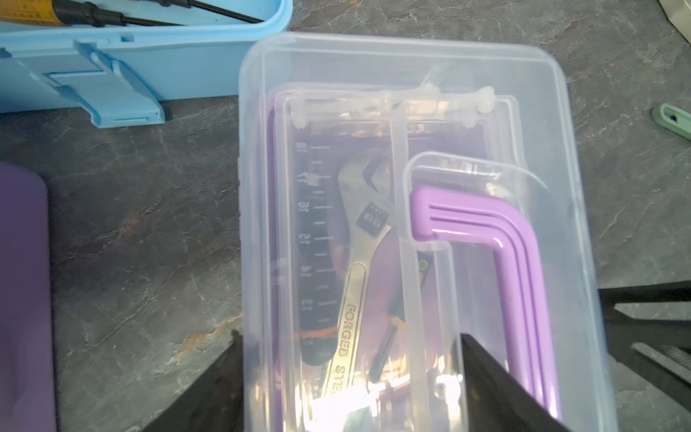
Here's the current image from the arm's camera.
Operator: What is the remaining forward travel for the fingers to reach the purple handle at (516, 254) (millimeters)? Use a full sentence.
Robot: Projected onto the approach axis, the distance from the fingertips to the purple handle at (516, 254) comes to 15 mm.
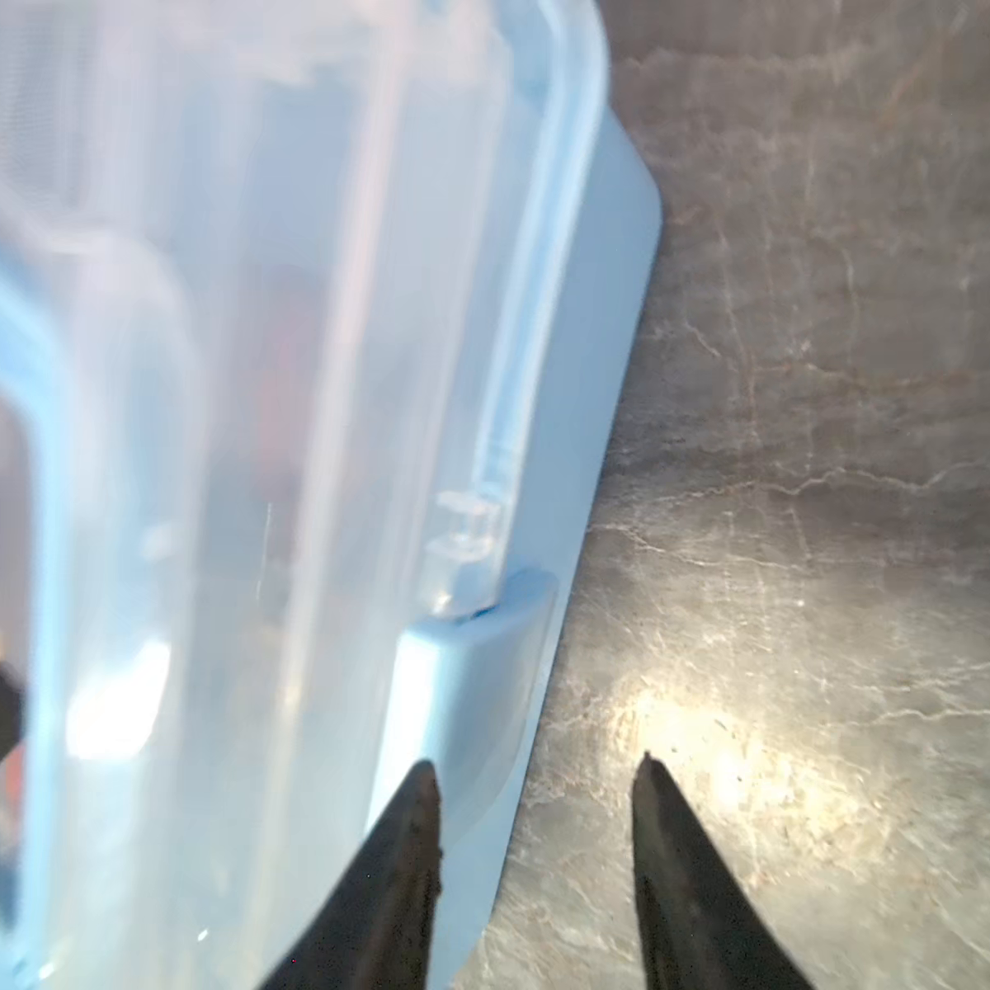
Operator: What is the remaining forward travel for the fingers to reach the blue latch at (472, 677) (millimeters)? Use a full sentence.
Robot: Projected onto the approach axis, the distance from the fingertips to the blue latch at (472, 677) comes to 14 mm.
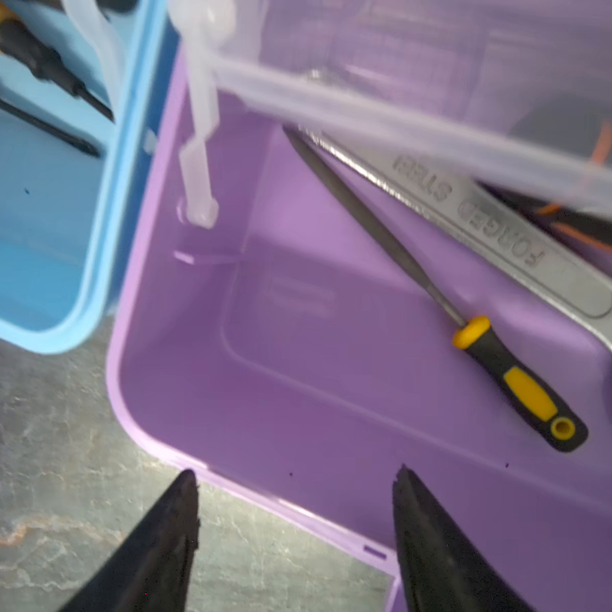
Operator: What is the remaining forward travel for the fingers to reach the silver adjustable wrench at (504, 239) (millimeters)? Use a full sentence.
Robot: Projected onto the approach axis, the distance from the fingertips to the silver adjustable wrench at (504, 239) comes to 78 mm.
